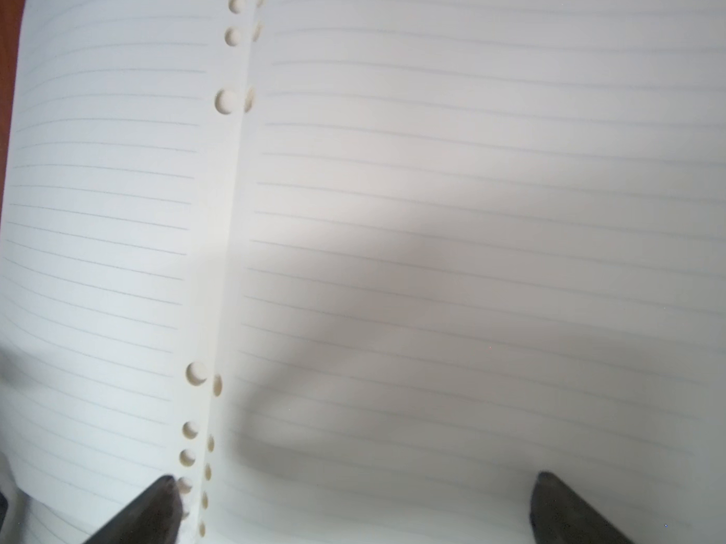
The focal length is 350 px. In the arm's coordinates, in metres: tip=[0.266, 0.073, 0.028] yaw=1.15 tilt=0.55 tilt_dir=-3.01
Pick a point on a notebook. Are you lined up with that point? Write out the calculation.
Notebook: pixel (407, 246)
Where the gripper would land: (375, 471)
Error right in the image ~ 0.010 m
Error up in the image ~ 0.065 m
Image right, in the arm's axes = (cos(yaw), sin(yaw)) = (cos(1.15), sin(1.15)) = (0.408, 0.913)
Image up, in the arm's axes = (-sin(yaw), cos(yaw)) = (-0.913, 0.408)
Move = error right * image right + error up * image up = 0.010 * (0.408, 0.913) + 0.065 * (-0.913, 0.408) = (-0.055, 0.036) m
Target = tip + move = (0.266, 0.073) + (-0.055, 0.036) = (0.211, 0.109) m
Distance to move = sqrt((-0.055)**2 + 0.036**2) = 0.066 m
Lined up (within 0.02 m)? 0.066 >= 0.02, so no
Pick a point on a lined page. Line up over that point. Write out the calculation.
Lined page: pixel (122, 139)
Where the gripper would land: (375, 471)
Error right in the image ~ -0.093 m
Error up in the image ~ 0.103 m
Image right, in the arm's axes = (cos(yaw), sin(yaw)) = (cos(1.15), sin(1.15)) = (0.408, 0.913)
Image up, in the arm's axes = (-sin(yaw), cos(yaw)) = (-0.913, 0.408)
Move = error right * image right + error up * image up = -0.093 * (0.408, 0.913) + 0.103 * (-0.913, 0.408) = (-0.132, -0.043) m
Target = tip + move = (0.266, 0.073) + (-0.132, -0.043) = (0.134, 0.030) m
Distance to move = sqrt((-0.132)**2 + (-0.043)**2) = 0.139 m
Lined up to begin with (within 0.02 m)? 0.139 >= 0.02, so no
